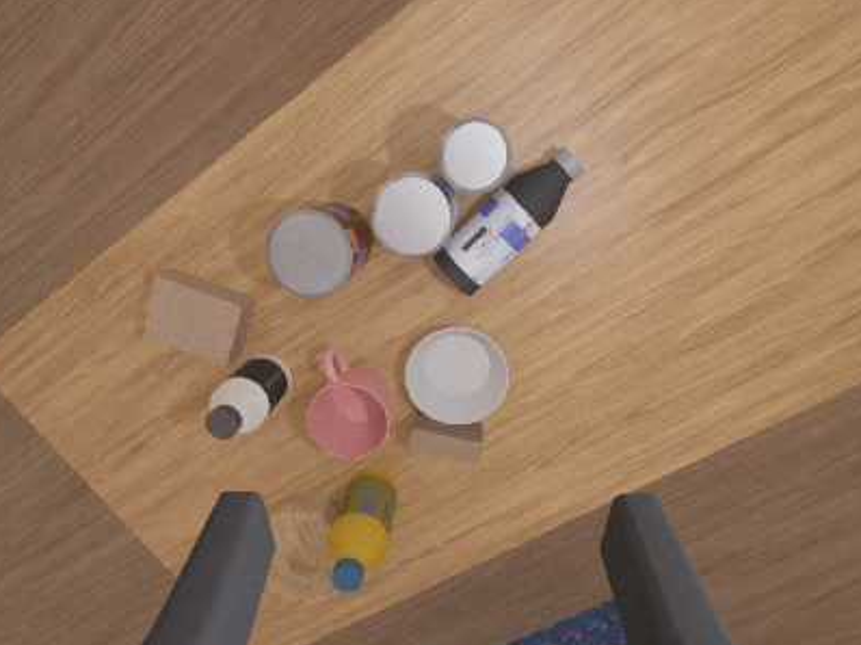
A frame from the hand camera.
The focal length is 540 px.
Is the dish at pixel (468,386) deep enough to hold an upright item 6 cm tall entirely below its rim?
No.
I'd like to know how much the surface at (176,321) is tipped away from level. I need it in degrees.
0°.
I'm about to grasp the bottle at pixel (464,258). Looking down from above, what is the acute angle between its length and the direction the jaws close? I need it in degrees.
44°.
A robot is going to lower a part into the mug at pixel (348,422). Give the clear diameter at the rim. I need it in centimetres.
8 cm.
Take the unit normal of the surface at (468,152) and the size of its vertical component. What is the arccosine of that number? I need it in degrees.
0°.
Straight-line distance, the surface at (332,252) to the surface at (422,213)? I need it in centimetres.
8 cm.
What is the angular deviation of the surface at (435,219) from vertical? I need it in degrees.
90°.
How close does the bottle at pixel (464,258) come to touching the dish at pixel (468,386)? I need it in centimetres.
3 cm.
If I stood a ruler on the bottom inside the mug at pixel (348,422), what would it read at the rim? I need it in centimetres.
7 cm.
